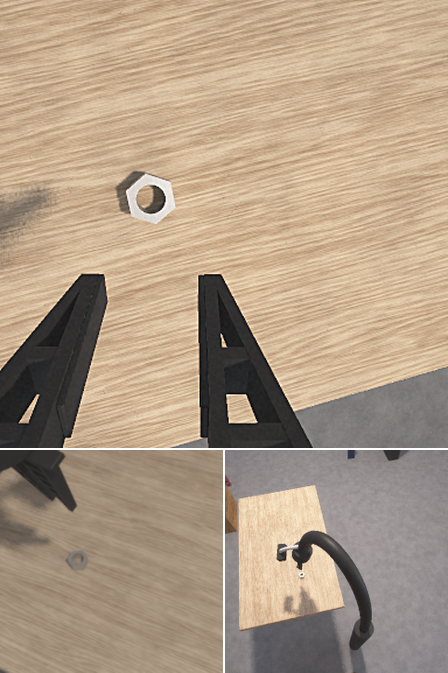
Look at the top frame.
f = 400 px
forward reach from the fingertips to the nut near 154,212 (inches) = 4.8
